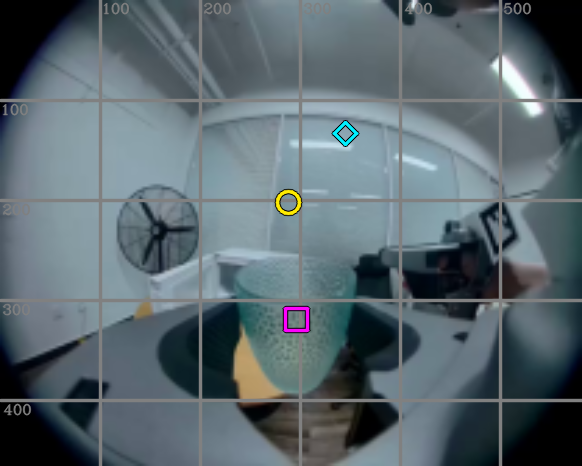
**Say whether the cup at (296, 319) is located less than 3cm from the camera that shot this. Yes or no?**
no

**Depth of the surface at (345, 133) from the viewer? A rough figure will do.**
~115cm

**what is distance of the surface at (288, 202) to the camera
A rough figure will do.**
~120cm

